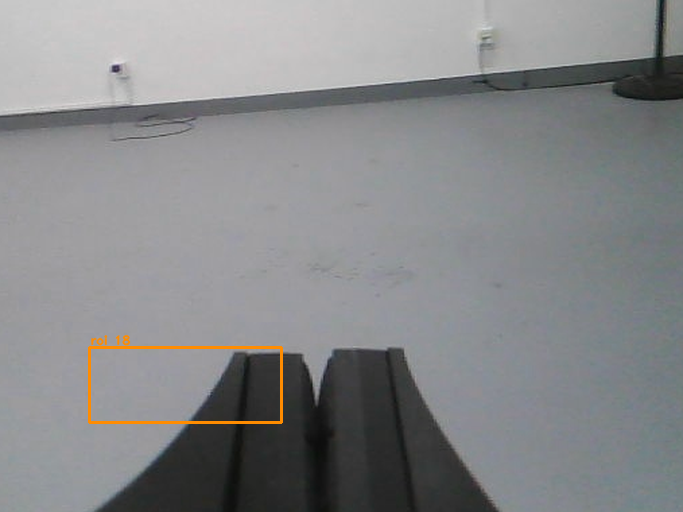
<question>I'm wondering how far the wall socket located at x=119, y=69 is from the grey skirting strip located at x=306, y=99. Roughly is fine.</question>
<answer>about 1.0 m</answer>
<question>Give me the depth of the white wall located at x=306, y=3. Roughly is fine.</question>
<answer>about 3.3 m</answer>
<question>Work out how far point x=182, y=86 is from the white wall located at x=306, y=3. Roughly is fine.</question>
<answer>about 0.8 m</answer>
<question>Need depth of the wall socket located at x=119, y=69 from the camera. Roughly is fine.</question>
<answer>about 3.5 m</answer>
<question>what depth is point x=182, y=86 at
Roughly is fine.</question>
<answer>about 3.5 m</answer>
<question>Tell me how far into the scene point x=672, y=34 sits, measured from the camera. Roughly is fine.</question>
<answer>about 3.2 m</answer>
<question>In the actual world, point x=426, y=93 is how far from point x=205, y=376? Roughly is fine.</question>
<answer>about 2.3 m</answer>
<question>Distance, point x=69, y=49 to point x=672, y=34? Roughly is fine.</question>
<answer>about 3.0 m</answer>
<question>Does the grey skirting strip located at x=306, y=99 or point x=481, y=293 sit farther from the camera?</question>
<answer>the grey skirting strip located at x=306, y=99</answer>
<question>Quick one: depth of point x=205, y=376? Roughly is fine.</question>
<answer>about 1.6 m</answer>
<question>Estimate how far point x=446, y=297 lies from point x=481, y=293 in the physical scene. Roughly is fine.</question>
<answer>about 0.1 m</answer>
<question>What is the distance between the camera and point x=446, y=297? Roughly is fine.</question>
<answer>about 1.8 m</answer>
